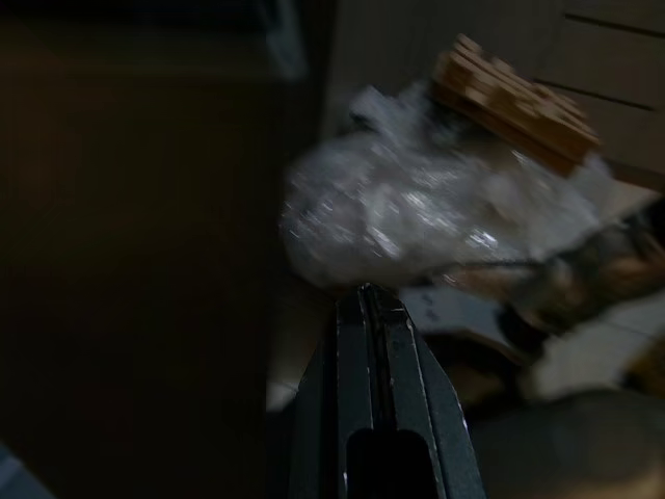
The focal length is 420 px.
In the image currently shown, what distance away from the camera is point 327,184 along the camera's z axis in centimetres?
78.8

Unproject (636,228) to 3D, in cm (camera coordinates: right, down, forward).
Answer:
(21.4, -1.5, 29.0)

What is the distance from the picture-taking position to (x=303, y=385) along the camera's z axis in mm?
80

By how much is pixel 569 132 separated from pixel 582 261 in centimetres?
56.3

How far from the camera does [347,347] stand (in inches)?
3.14

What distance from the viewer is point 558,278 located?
310 millimetres

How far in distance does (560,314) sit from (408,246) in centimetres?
45.2

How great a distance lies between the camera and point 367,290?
0.099 metres

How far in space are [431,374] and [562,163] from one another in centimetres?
84.7

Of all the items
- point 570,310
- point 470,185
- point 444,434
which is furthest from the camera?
point 470,185

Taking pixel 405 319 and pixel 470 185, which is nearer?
pixel 405 319

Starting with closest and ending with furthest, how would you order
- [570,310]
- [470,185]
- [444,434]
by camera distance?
[444,434], [570,310], [470,185]

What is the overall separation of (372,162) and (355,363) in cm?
74.3

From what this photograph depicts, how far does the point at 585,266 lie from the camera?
0.302 m

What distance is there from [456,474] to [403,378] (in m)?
0.017

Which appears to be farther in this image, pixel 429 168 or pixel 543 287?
pixel 429 168

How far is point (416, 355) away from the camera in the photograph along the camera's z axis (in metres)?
0.079

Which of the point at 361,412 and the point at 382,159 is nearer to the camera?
the point at 361,412

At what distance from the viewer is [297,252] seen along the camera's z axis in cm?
79.5

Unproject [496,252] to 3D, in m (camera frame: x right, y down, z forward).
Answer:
(0.312, 0.004, 0.792)

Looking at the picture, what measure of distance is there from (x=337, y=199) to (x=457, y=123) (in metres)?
0.294

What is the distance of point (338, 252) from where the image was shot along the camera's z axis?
77.0cm

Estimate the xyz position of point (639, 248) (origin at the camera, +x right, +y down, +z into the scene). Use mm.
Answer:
(211, -1, 283)
